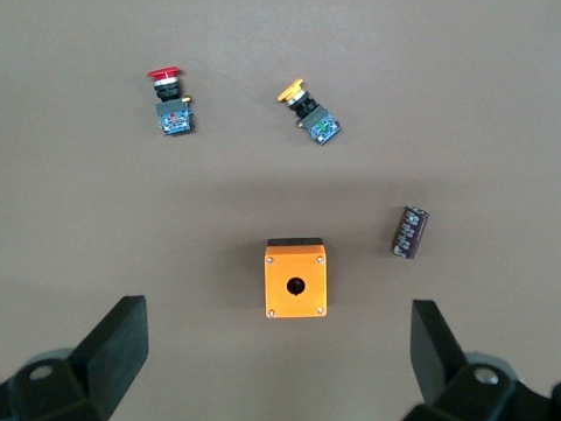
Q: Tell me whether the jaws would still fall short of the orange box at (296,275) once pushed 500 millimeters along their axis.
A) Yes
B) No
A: B) No
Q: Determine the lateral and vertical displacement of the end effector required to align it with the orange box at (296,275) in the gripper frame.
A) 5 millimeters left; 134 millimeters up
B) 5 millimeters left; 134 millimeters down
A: B) 5 millimeters left; 134 millimeters down
